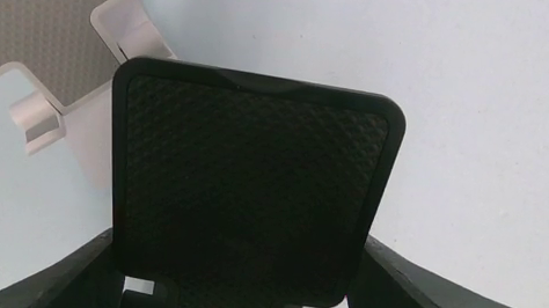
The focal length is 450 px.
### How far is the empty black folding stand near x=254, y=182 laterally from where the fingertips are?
Right: 0.5 centimetres

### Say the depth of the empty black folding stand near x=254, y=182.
Approx. 11.3 centimetres

